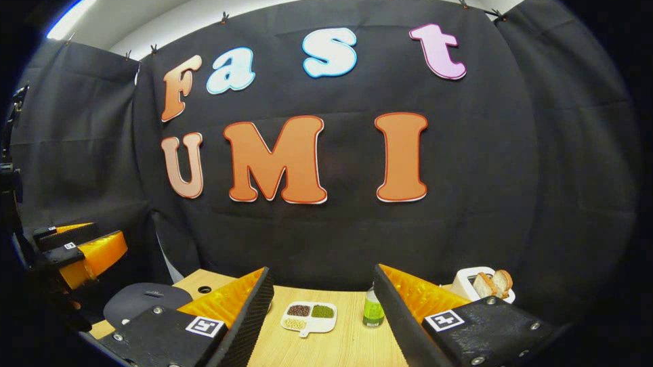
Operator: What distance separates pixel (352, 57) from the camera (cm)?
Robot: 64.4 cm
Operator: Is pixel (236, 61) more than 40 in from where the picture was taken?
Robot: no
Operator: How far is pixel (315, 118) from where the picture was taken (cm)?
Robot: 67.6 cm
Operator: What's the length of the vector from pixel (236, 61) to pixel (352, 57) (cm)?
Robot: 44.7 cm
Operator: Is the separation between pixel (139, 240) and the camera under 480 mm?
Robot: no
